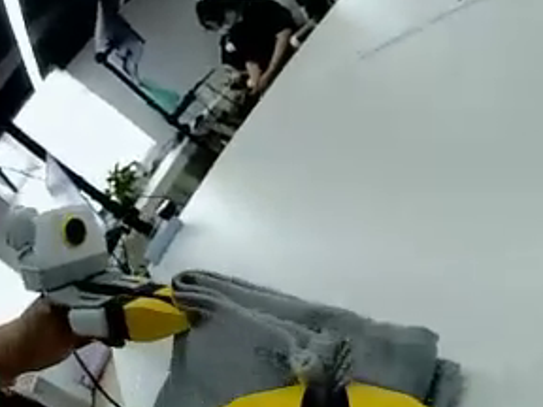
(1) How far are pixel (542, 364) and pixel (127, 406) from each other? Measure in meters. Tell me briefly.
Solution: About 0.491 meters apart.
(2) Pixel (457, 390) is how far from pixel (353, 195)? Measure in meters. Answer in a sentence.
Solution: That's roughly 0.194 meters.
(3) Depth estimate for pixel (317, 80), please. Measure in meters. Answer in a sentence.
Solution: I'd say 0.654 meters.
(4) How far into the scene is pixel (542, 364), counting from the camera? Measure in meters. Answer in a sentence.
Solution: I'd say 0.113 meters.
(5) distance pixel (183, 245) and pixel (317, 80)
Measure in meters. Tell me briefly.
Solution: Best guess: 0.371 meters.
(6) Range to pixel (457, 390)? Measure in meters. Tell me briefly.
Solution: 0.137 meters.
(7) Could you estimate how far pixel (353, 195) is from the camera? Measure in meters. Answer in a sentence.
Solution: That's 0.312 meters.
